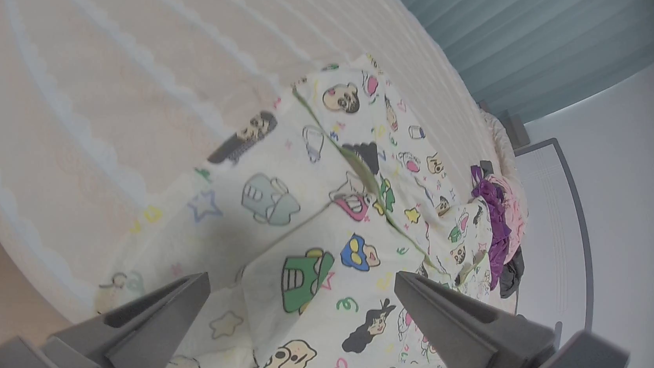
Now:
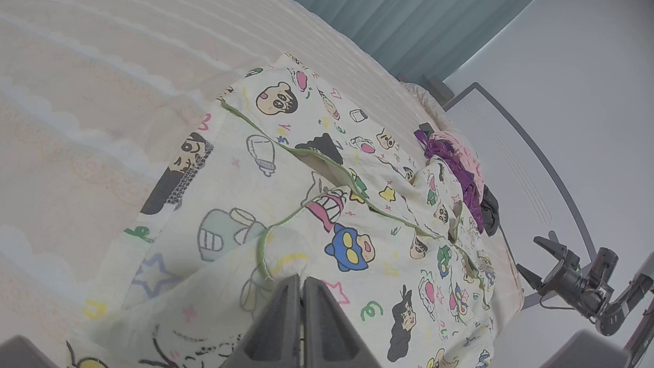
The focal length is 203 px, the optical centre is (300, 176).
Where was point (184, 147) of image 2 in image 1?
[251, 121]
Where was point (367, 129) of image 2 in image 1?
[420, 148]
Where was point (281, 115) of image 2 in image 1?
[340, 113]
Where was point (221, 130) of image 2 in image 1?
[286, 114]
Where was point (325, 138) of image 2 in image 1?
[371, 147]
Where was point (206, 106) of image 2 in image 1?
[279, 90]
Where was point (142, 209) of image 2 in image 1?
[208, 158]
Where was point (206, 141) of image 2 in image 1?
[270, 121]
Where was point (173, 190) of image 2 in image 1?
[234, 150]
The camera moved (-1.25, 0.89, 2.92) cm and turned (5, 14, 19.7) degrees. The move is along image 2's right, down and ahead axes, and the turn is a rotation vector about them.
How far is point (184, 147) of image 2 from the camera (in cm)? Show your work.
Same point in image 1: (251, 121)
Lens distortion: too large to triangulate
Depth ~ 12.1 cm
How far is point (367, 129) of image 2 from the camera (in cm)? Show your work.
Same point in image 1: (420, 148)
Lens distortion: too large to triangulate
Depth ~ 32.8 cm
